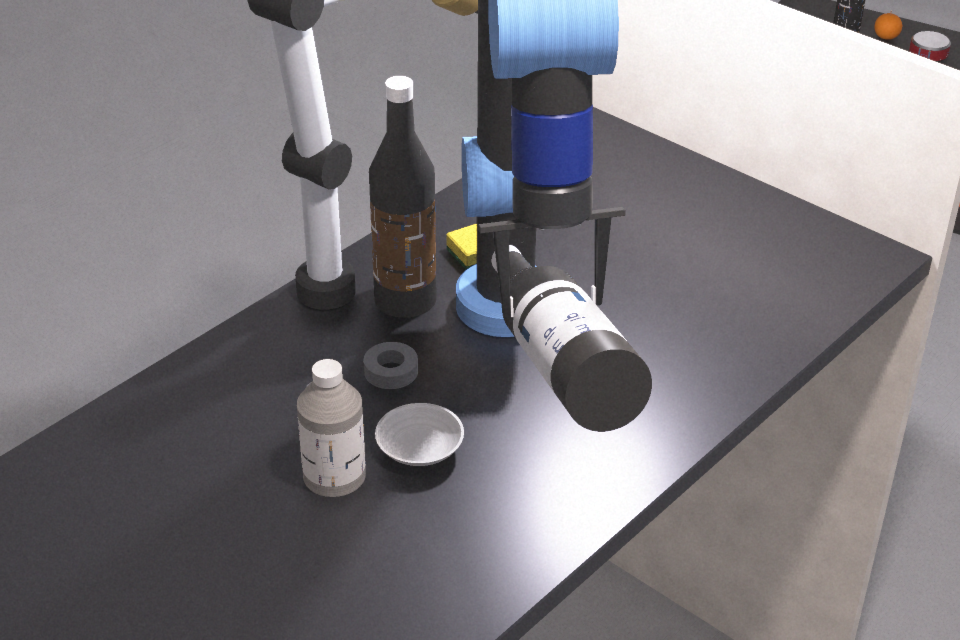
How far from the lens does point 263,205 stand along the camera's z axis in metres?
3.642

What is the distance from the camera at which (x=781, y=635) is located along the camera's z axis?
2538 millimetres

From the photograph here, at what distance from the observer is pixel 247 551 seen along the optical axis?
1.569 metres

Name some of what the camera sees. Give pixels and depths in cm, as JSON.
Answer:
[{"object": "bottle", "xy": [402, 212], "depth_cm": 177.5}]

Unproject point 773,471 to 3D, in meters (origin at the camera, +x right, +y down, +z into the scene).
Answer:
(0.448, 0.231, 2.366)

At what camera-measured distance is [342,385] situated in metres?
1.574

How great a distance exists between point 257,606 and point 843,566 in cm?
114.9

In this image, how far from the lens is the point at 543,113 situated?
51.10 inches

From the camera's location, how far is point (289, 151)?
1769 mm

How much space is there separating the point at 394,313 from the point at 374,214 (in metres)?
0.136

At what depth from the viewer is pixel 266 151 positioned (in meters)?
3.827

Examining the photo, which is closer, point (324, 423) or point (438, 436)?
point (324, 423)

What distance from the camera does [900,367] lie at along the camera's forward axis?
6.884ft

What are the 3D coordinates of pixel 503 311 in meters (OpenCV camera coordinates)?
(0.021, -0.008, 1.394)

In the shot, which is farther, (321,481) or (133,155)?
(133,155)

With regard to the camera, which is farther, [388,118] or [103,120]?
[103,120]

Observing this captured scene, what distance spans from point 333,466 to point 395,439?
0.360ft

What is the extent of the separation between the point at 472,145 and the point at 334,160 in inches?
6.31
